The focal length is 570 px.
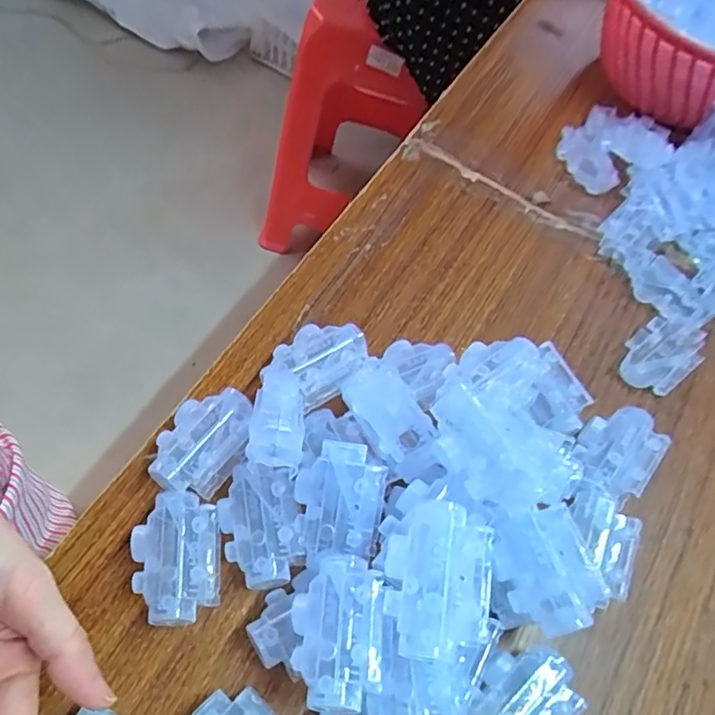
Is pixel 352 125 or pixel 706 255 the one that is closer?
pixel 706 255

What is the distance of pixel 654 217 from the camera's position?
1.575ft

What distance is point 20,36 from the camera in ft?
5.025

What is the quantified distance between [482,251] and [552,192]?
9.5cm

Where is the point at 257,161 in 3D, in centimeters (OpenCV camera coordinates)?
(-23.5, -42.0, 136.2)

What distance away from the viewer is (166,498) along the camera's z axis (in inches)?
11.53

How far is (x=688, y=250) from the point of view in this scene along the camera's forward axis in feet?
1.616

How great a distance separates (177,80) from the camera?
150.1cm

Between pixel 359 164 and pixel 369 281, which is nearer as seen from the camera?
pixel 369 281

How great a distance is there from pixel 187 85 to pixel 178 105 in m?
0.048

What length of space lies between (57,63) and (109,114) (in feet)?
0.609

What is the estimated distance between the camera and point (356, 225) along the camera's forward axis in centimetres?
45.9

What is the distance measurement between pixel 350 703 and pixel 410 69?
919 mm

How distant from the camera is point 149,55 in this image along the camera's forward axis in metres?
1.524

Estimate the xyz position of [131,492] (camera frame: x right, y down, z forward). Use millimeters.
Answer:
(-135, 81, 316)

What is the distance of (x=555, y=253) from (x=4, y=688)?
454mm

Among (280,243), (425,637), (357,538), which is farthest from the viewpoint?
(280,243)

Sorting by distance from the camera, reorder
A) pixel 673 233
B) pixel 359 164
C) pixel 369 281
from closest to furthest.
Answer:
pixel 369 281, pixel 673 233, pixel 359 164

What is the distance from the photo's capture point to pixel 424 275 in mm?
443

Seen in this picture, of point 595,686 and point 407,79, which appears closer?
point 595,686

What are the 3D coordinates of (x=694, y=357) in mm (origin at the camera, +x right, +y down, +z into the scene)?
(234, 6, 436)

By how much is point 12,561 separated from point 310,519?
5.78 inches

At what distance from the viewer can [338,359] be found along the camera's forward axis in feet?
1.182
